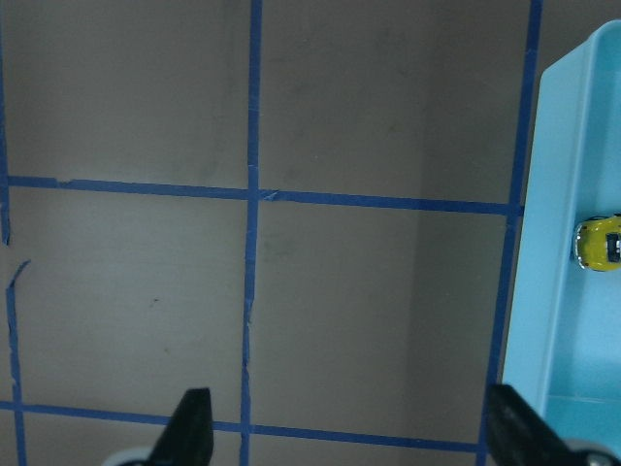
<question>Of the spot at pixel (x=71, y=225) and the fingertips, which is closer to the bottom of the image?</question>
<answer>the fingertips</answer>
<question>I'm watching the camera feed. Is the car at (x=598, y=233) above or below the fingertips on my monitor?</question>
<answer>above</answer>
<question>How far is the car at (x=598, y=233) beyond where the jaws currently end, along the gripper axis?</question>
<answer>22.3 cm</answer>
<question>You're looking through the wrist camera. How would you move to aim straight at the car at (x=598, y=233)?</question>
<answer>right by 23.0 cm; up by 3.7 cm</answer>
